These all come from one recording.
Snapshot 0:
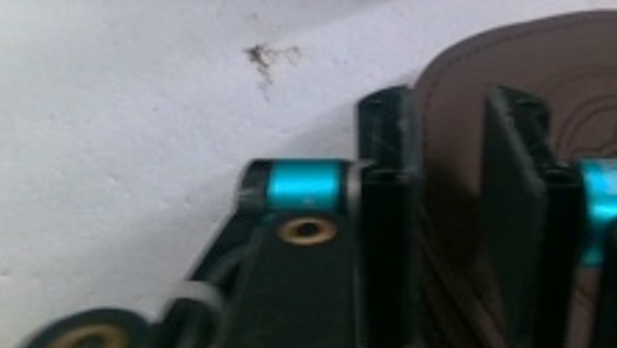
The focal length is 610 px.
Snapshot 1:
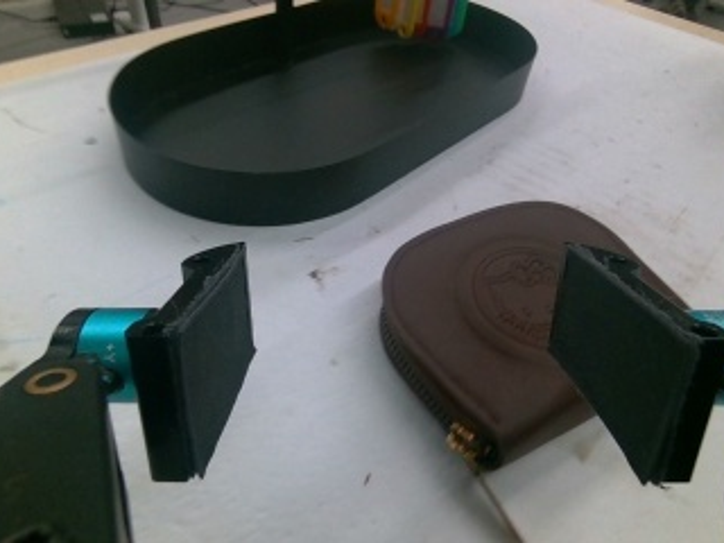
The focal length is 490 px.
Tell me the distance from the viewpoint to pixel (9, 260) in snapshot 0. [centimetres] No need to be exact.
11 cm
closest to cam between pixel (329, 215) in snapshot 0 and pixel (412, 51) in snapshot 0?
pixel (329, 215) in snapshot 0
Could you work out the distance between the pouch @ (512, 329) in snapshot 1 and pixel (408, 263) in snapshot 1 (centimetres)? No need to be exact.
4 cm
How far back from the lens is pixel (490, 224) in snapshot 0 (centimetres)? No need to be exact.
9 cm
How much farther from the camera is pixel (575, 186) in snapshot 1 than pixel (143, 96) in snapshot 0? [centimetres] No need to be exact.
15 cm
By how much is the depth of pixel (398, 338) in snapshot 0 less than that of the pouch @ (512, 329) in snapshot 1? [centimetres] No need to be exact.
8 cm
